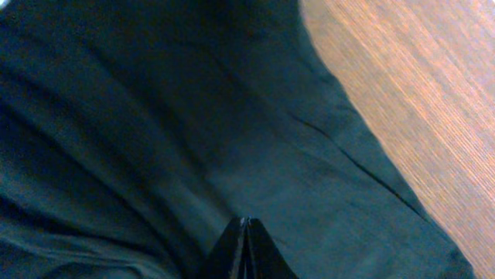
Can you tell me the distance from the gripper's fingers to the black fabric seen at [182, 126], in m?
It's 0.069 m.
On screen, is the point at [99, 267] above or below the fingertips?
In the photo, the point at [99, 267] is below the fingertips.
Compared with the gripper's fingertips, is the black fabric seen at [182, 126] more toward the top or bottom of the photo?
The black fabric seen at [182, 126] is nearer the top of the photo than the gripper's fingertips.
